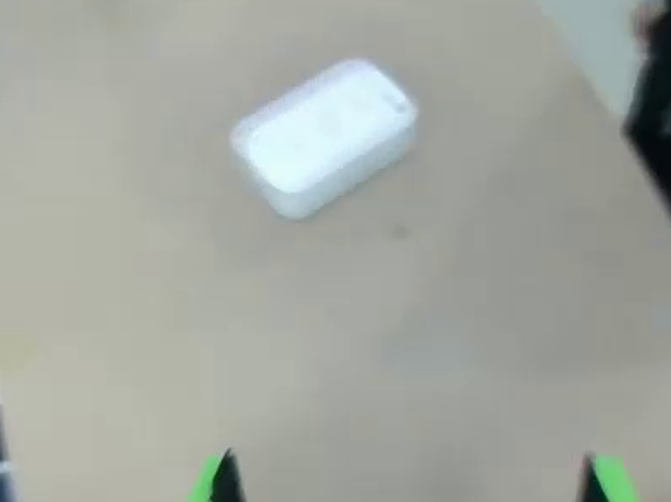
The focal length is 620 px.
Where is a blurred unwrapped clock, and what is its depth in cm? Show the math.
Pixel: (324, 135)
Opposite edges: (253, 182), (401, 87)
Size in pixels = sqrt((401 - 253)**2 + (182 - 87)**2) = 176 px
Actual size ~ 14.3 cm
Distance = focal length * actual size / size in pixels = 620 * 14.3 / 176 = 50.4 cm
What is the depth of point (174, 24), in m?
0.564
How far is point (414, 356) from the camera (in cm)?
45.9
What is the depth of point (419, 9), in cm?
58.0
